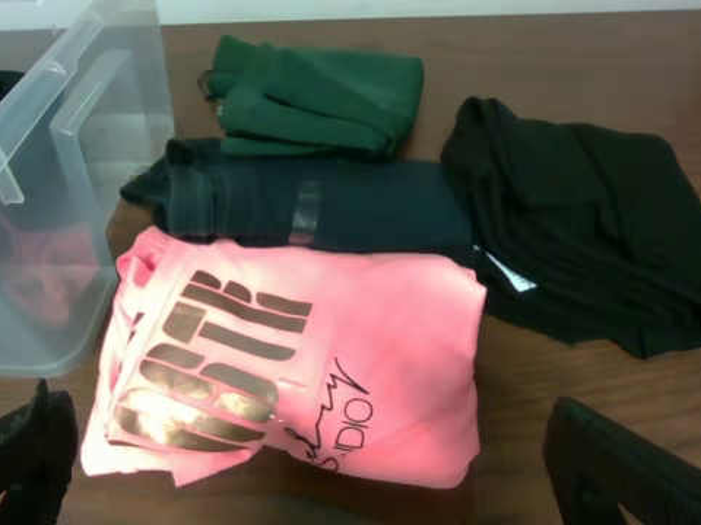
### I'd like the distance from the camera to the spot at pixel (679, 397).
Options: 9.8 inches | 17.5 inches
9.8 inches

### What is the true 3D distance from the spot at pixel (694, 51) to the spot at pixel (517, 350)?
Options: 2.6 inches | 5.0 inches | 9.3 inches | 17.5 inches
17.5 inches

### Work out how far the spot at pixel (265, 376) is from the camera's viewpoint.
Options: 26.2 inches | 13.8 inches | 7.3 inches
7.3 inches

### Let me know the depth of the spot at pixel (653, 277).
Options: 9.9 inches | 18.5 inches
9.9 inches

### How far off is the spot at pixel (690, 222) from whoever took this picture?
Options: 10.6 inches | 18.5 inches
10.6 inches

### Does the spot at pixel (311, 56) appear deeper in the image than the spot at pixel (517, 350)?
Options: No | Yes
Yes

### How far is the spot at pixel (694, 51) from me, looking through this camera?
Options: 20.0 inches | 28.5 inches
20.0 inches

### Estimate the true distance between the spot at pixel (679, 397) and the spot at pixel (311, 56).
Options: 12.7 inches | 6.0 inches
12.7 inches

